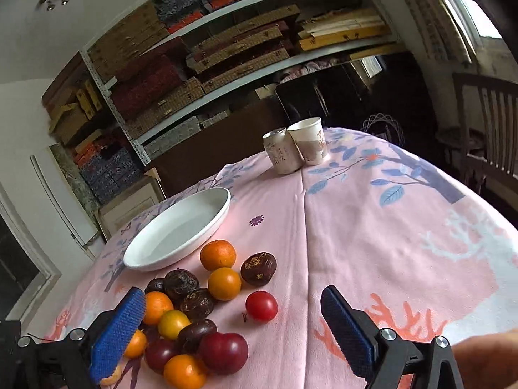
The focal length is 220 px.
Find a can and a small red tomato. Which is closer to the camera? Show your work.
Can: at (281, 155), depth ~ 42.3 cm
Small red tomato: at (261, 305), depth ~ 18.4 cm
Compare the depths: 18.4 < 42.3
Closer to the camera: small red tomato
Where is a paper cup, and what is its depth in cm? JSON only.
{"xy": [309, 140], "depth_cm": 37.9}
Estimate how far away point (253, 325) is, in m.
0.195
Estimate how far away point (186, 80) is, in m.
1.026
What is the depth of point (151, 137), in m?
1.254
